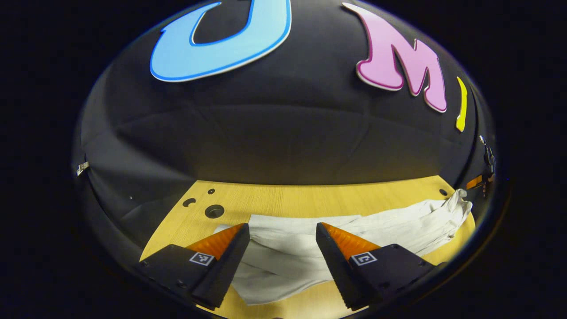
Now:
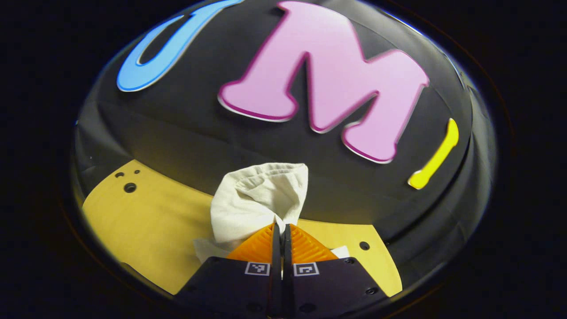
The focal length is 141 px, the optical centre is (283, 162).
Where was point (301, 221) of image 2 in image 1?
[397, 180]
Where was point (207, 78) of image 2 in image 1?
[337, 55]
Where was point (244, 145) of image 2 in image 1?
[376, 112]
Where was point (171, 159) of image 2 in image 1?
[284, 150]
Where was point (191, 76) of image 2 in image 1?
[317, 52]
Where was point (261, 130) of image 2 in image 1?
[387, 98]
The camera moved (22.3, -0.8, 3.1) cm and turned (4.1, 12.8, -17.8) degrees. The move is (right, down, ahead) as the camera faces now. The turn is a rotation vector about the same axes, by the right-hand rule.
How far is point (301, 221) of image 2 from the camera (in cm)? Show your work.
Same point in image 1: (397, 180)
Lens distortion: too large to triangulate
Depth by eye ≈ 44.1 cm
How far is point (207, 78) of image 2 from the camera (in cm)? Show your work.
Same point in image 1: (337, 55)
Lens distortion: too large to triangulate
Depth by eye ≈ 15.9 cm
